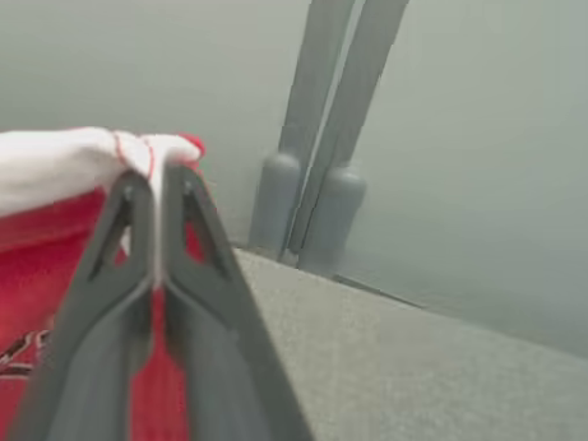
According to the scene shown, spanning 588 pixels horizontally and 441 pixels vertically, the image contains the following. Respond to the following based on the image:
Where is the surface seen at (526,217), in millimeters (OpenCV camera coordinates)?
(231, -7, 724)

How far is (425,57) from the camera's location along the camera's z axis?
23.91 inches

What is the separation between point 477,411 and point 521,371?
4.2 centimetres

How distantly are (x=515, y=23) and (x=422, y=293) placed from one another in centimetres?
32.8

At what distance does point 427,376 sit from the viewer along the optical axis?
0.365 metres

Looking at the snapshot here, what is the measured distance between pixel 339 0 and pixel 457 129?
0.176m

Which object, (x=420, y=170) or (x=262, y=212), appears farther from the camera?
(x=262, y=212)

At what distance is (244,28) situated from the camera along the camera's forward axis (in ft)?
2.000

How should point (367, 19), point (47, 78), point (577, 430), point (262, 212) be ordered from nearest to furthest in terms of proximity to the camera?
point (577, 430) < point (367, 19) < point (47, 78) < point (262, 212)

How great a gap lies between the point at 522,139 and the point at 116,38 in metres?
0.410

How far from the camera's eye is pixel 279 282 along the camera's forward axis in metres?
0.386

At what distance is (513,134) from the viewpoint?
65.3 centimetres

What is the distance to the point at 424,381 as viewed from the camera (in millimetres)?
361

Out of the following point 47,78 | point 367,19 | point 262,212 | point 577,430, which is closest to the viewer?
point 577,430

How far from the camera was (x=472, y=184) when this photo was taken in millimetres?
706

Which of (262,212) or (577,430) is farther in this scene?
(262,212)

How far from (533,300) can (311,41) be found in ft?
1.280

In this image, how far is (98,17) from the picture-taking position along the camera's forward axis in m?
0.618

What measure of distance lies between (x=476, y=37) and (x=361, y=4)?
0.332 feet

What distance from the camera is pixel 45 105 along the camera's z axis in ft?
2.354

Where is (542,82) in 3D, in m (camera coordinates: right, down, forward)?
(0.215, -0.124, 0.608)

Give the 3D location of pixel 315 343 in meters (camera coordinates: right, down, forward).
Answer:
(0.010, 0.065, 0.360)
